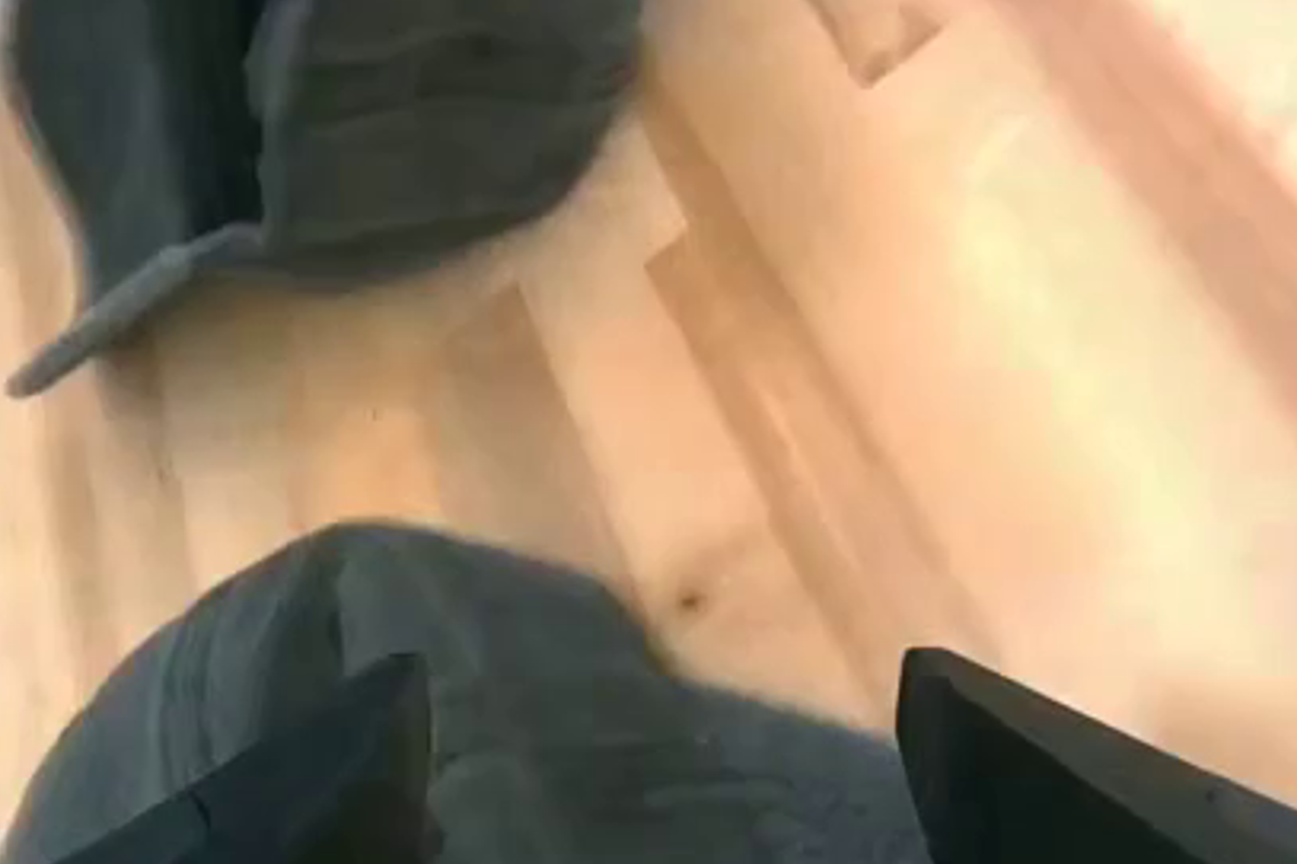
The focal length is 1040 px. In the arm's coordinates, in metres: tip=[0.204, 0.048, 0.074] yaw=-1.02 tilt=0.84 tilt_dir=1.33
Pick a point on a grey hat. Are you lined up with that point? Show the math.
Grey hat: pixel (307, 119)
Where the gripper would land, going straight down: (966, 727)
Gap right in the image ≈ -0.085 m
Gap up in the image ≈ 0.108 m
Image right, in the arm's axes = (cos(yaw), sin(yaw)) = (cos(-1.02), sin(-1.02)) = (0.523, -0.852)
Image up, in the arm's axes = (-sin(yaw), cos(yaw)) = (0.852, 0.523)
Move = gap right × image right + gap up × image up = -0.085 × (0.523, -0.852) + 0.108 × (0.852, 0.523) = (0.048, 0.129) m
Goal = tip + move = (0.204, 0.048) + (0.048, 0.129) = (0.252, 0.177) m
Length of the move = √(0.048² + 0.129²) = 0.138 m
Lined up (within 0.02 m)? 0.138 ≥ 0.02, so no
